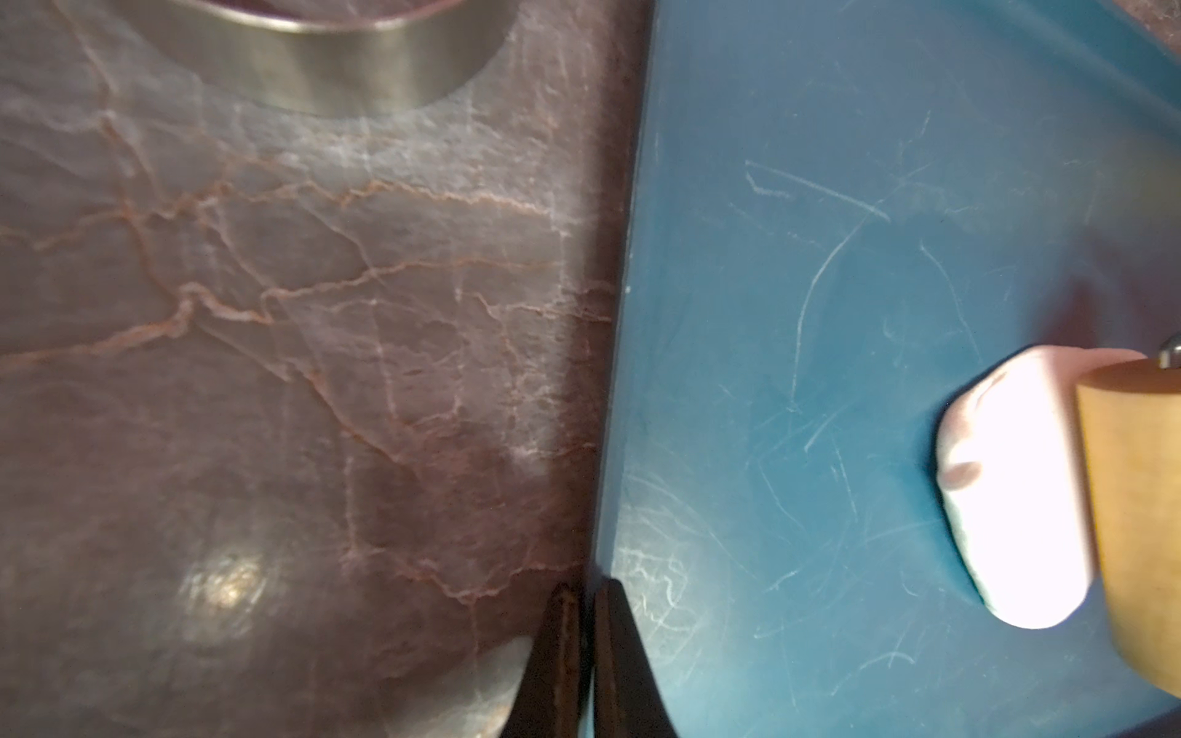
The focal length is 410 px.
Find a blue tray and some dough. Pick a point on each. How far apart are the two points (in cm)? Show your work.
Blue tray: at (908, 206), depth ≈ 11.7 cm
Dough: at (1006, 439), depth ≈ 12.7 cm
Difference in the image plane ≈ 7.4 cm
Depth difference = 12.7 − 11.7 = 1.0 cm
Straight-line distance = √(difference in the image plane² + depth difference²) = √(7.4² + 1.0²) = 7.5 cm
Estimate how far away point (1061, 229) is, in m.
0.140
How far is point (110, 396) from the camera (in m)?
0.071
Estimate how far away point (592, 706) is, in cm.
7.6
